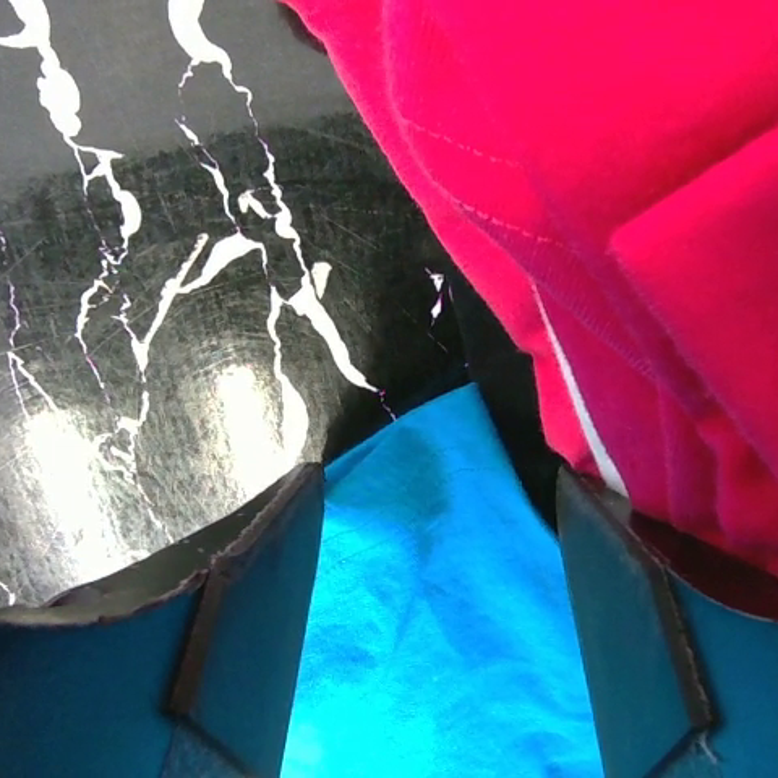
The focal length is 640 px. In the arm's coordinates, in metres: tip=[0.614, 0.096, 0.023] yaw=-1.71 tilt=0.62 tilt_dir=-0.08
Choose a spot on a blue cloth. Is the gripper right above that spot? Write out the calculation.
Blue cloth: at (443, 663)
Where the gripper would land: (436, 478)
Offset right in the image: about 0.001 m
Offset up in the image: about -0.052 m
Image right, in the arm's axes = (cos(yaw), sin(yaw)) = (cos(-1.71), sin(-1.71)) = (-0.139, -0.990)
Image up, in the arm's axes = (-sin(yaw), cos(yaw)) = (0.990, -0.139)
Move = offset right * image right + offset up * image up = 0.001 * (-0.139, -0.990) + (-0.052) * (0.990, -0.139) = (-0.052, 0.006) m
Goal = tip + move = (0.614, 0.096) + (-0.052, 0.006) = (0.562, 0.102) m
Distance to move = sqrt((-0.052)^2 + 0.006^2) = 0.052 m
Lined up (within 0.02 m)? 0.052 >= 0.02, so no
